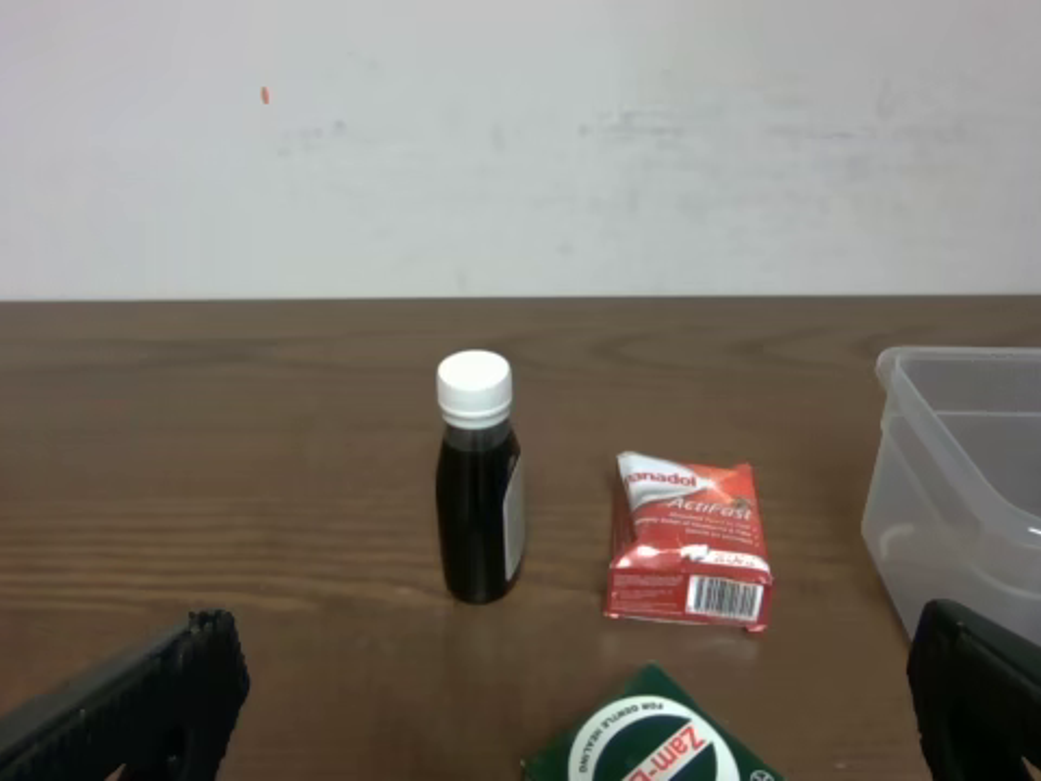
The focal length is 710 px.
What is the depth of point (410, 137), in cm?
54.4
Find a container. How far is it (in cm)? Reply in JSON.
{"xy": [1020, 426], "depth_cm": 30.8}
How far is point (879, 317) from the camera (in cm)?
58.7
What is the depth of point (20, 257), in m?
0.590
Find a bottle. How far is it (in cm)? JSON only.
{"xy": [480, 454], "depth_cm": 28.3}
